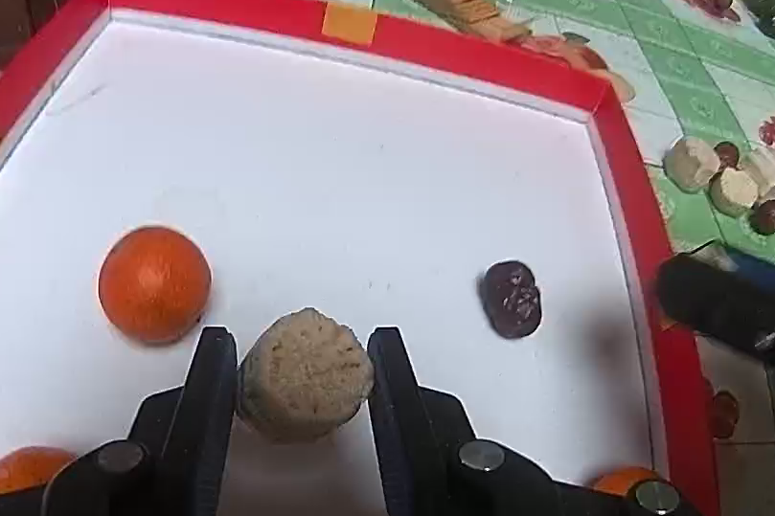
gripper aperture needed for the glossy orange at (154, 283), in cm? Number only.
3.1
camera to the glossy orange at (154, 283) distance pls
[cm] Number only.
15.2
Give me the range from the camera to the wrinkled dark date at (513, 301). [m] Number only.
0.180
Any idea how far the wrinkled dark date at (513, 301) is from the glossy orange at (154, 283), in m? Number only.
0.111
